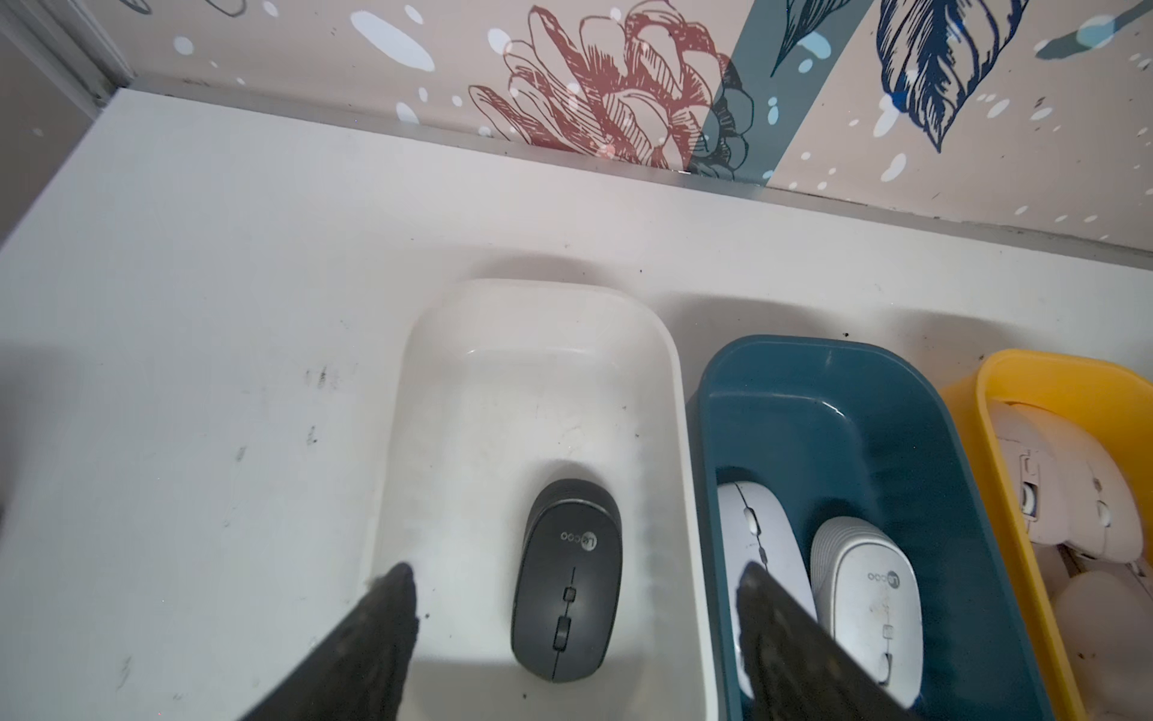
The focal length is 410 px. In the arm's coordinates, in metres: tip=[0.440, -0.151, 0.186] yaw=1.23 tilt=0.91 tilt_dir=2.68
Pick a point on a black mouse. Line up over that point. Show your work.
Black mouse: at (566, 596)
Going straight down, the gripper lands at: (533, 565)
Offset right in the picture: about 0.019 m
Offset up in the picture: about -0.015 m
Picture right, in the arm's axes = (cos(yaw), sin(yaw)) = (cos(1.23), sin(1.23)) = (0.334, 0.942)
Picture up, in the arm's axes = (-sin(yaw), cos(yaw)) = (-0.942, 0.334)
Move = offset right * picture right + offset up * picture up = 0.019 * (0.334, 0.942) + (-0.015) * (-0.942, 0.334) = (0.020, 0.013) m
New position = tip + move = (0.440, -0.151) + (0.020, 0.013) = (0.460, -0.138) m
Distance to move = sqrt(0.020^2 + 0.013^2) = 0.024 m
Lined up before moving (within 0.02 m)? 0.024 >= 0.02, so no
